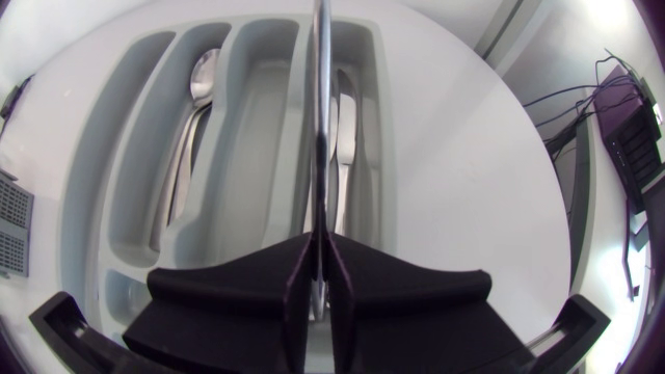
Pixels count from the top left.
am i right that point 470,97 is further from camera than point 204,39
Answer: Yes
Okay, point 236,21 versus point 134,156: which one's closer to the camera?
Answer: Pretty sure it's point 134,156.
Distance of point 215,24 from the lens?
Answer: 7.1 inches or so.
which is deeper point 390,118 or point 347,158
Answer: The farther one is point 347,158.
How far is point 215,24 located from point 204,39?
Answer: It's about 0.9 inches.
